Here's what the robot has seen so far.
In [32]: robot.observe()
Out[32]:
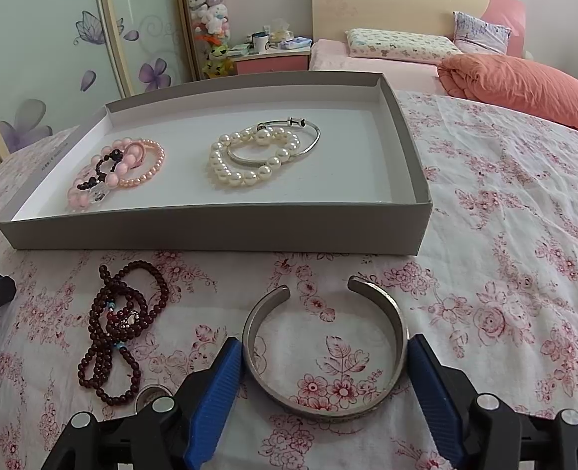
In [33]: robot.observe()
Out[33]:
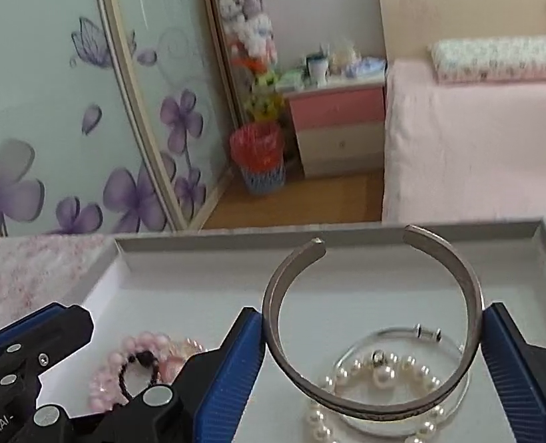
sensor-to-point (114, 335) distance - 28 centimetres
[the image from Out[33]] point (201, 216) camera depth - 194 centimetres
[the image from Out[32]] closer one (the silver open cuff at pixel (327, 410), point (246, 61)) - The silver open cuff at pixel (327, 410)
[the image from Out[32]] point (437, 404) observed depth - 7 centimetres
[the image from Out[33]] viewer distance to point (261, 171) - 196 centimetres
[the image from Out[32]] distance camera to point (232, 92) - 30 centimetres
